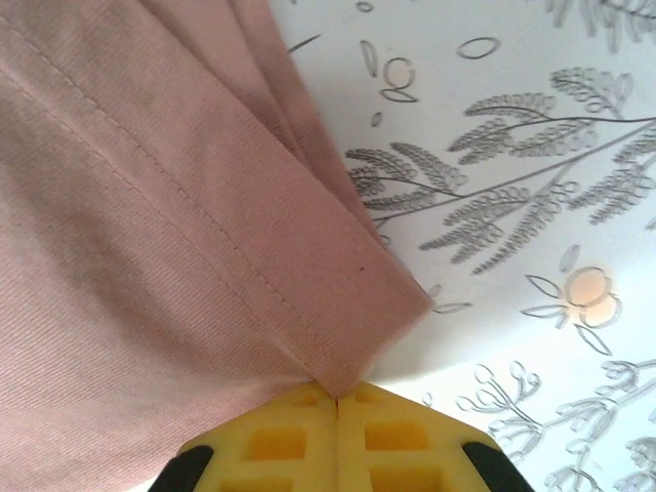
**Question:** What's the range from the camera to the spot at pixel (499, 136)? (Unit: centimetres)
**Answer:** About 8.4 cm from the camera.

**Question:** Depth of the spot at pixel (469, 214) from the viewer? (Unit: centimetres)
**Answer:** I'd say 8.9 cm.

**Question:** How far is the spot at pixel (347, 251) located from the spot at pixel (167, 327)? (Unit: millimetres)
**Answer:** They're about 44 mm apart.

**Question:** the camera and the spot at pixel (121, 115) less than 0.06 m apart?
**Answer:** No

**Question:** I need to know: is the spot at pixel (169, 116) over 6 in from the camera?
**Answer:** No

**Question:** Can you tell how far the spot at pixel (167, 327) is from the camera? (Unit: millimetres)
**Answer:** Roughly 89 mm.

